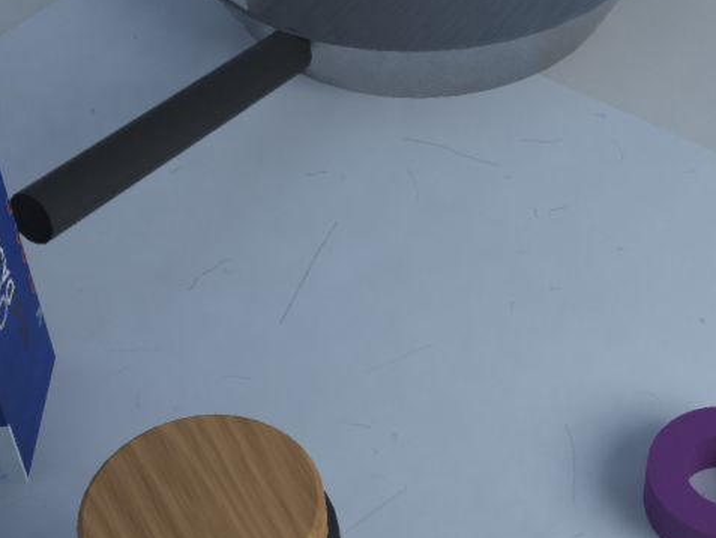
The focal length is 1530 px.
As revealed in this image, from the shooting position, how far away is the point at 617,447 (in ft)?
1.867

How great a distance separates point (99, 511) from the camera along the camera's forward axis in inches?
17.29

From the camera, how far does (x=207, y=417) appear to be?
18.17 inches

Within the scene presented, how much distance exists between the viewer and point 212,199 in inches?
26.82

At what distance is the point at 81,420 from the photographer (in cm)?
59.5

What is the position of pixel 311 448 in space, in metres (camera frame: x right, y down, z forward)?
(-0.017, 0.068, 0.578)

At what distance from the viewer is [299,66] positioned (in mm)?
691

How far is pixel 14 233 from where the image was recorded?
564 millimetres

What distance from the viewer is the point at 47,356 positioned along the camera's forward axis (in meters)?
0.606

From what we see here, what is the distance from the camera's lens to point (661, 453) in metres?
0.542
